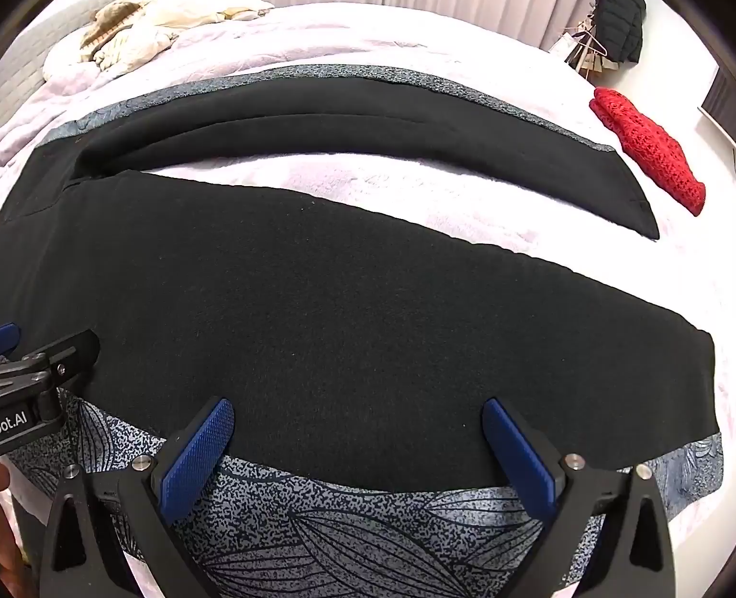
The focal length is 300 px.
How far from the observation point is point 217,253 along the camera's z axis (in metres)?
0.14

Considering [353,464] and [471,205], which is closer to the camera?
[353,464]

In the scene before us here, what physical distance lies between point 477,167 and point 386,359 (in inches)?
6.70

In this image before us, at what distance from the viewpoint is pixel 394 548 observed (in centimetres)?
8.3

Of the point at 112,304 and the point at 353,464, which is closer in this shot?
the point at 353,464

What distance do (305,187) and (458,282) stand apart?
114 millimetres

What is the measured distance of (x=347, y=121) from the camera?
0.643 ft

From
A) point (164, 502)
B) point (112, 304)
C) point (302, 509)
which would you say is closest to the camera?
point (164, 502)

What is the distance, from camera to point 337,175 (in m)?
0.19

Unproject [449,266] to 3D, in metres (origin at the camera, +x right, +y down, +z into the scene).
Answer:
(0.042, -0.017, 0.148)

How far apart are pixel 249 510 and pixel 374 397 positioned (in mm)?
72

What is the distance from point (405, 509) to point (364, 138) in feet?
0.75

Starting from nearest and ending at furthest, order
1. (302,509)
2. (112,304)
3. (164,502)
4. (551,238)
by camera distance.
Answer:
(164,502)
(302,509)
(112,304)
(551,238)

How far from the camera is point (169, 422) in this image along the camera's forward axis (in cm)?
10.1

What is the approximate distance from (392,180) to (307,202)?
0.211 feet

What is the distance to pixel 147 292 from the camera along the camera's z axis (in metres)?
0.13

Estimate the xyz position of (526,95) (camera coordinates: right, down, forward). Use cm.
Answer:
(23.7, -30.5, 31.1)

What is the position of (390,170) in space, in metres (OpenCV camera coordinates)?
(0.016, -0.091, 0.193)

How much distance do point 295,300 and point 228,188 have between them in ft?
0.31

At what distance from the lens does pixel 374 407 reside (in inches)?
4.48

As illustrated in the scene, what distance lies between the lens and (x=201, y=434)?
0.269 feet

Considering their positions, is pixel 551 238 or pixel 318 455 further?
pixel 551 238

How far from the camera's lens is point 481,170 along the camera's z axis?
0.20m
